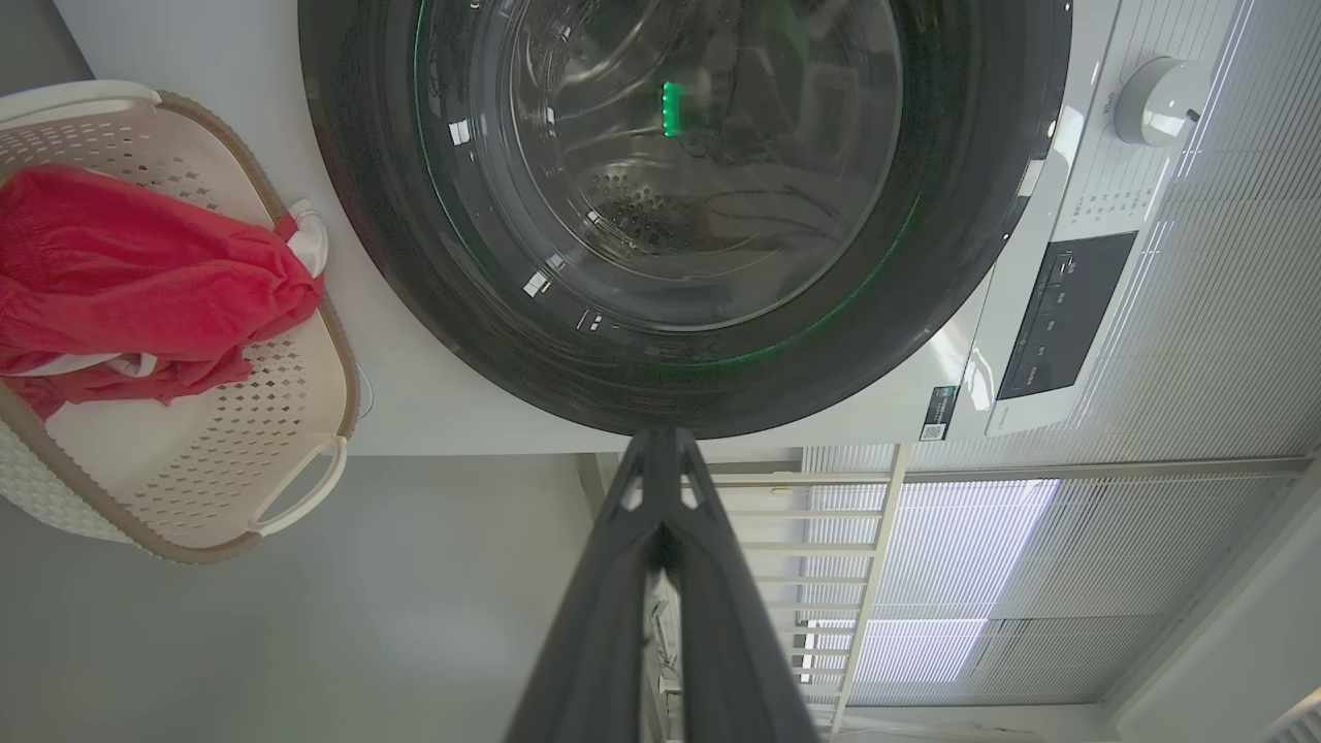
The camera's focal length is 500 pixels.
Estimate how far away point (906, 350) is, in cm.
38.6
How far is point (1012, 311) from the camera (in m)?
0.420
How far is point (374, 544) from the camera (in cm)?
68.5
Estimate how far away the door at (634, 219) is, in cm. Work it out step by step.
Physical size ≈ 46.2 cm
Endpoints: (349, 219), (1016, 219)
Apparent size = 1016 − 349 = 667 px
Depth = focal length × physical size / apparent size = 500 × 46.2 / 667 = 34.6 cm
